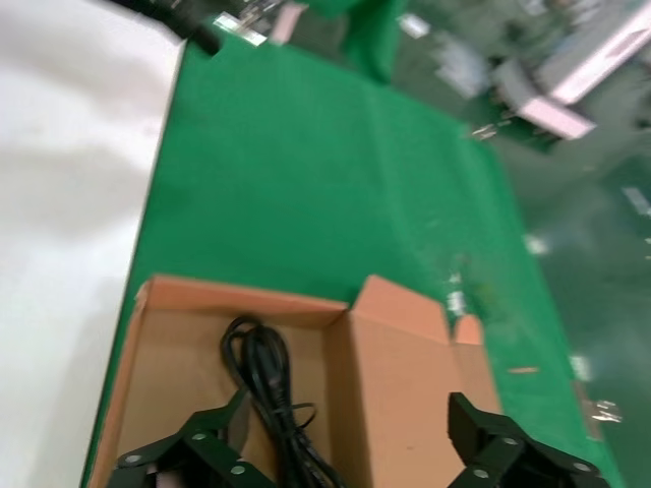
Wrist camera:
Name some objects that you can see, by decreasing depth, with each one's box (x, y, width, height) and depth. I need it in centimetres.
- open cardboard box: [90, 277, 409, 211]; 35.9 cm
- coiled black cable: [221, 316, 125, 172]; 32.9 cm

